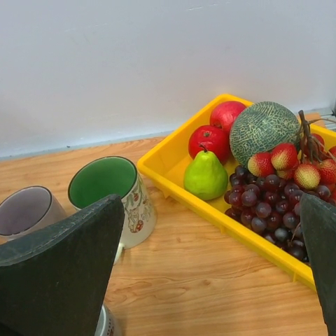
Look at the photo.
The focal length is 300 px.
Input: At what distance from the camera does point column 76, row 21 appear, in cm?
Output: roughly 53.4 centimetres
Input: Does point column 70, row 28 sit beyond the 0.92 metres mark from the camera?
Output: no
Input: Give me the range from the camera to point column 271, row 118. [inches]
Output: roughly 17.2 inches
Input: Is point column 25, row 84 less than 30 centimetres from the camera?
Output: no
